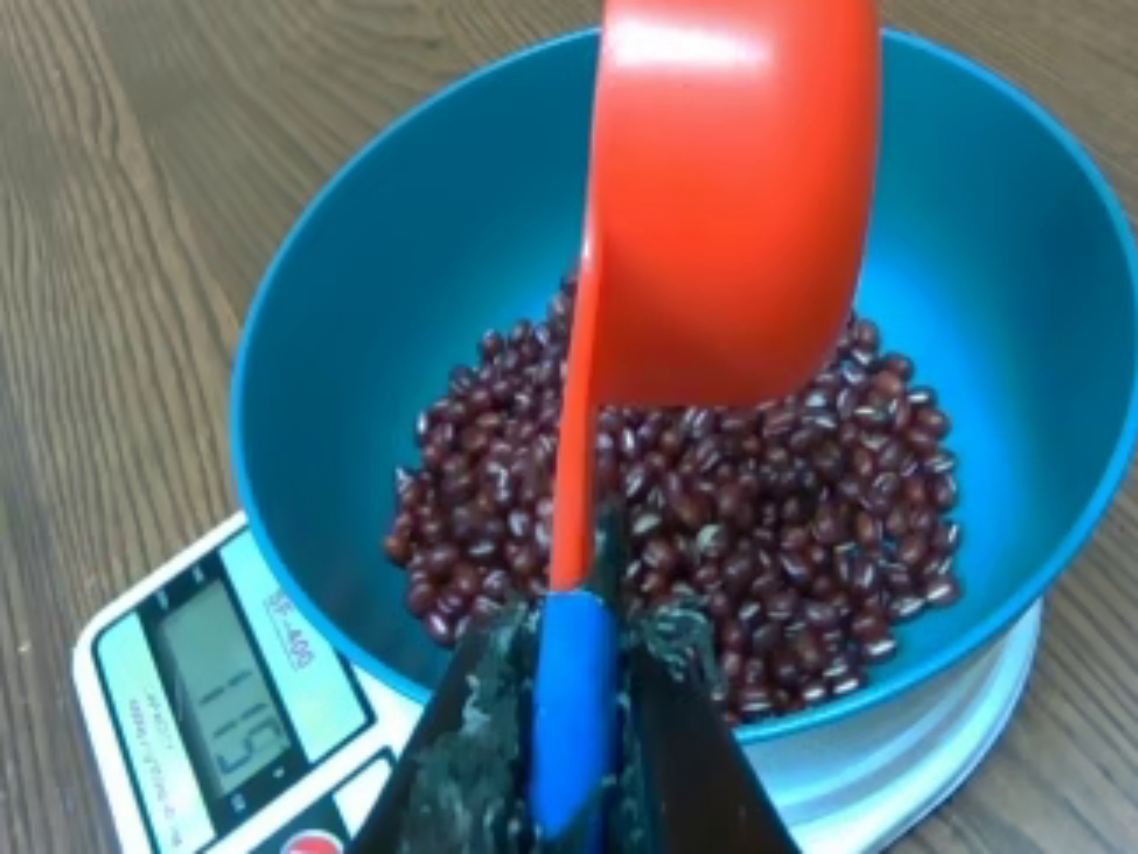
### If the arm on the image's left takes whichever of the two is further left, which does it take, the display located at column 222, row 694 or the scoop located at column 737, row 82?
The display

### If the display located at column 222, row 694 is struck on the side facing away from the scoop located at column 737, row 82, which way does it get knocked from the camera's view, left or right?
Right

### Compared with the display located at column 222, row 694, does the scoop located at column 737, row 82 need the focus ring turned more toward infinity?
No

